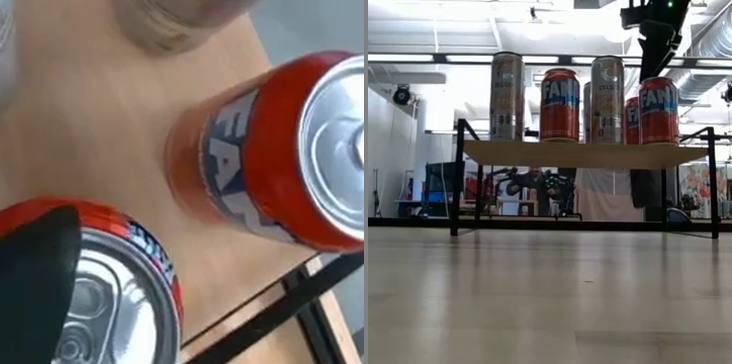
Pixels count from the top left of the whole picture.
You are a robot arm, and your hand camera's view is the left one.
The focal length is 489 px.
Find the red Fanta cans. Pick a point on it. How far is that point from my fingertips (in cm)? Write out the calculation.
Where the fingertips would meet: at (250, 226), depth ~ 10.9 cm
Red Fanta cans: at (325, 158), depth ~ 13.8 cm
Forward = object depth - fingertip depth = 13.8 - 10.9 = 2.9 cm
Right of the fingertips ~ 2.4 cm
Down from the fingertips ~ -1.4 cm
Distance = sqrt(forward**2 + right**2 + down**2) = sqrt(2.9**2 + 2.4**2 + (-1.4)**2) = 4.0 cm
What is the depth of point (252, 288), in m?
0.257
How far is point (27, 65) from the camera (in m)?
0.225
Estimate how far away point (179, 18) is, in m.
0.196
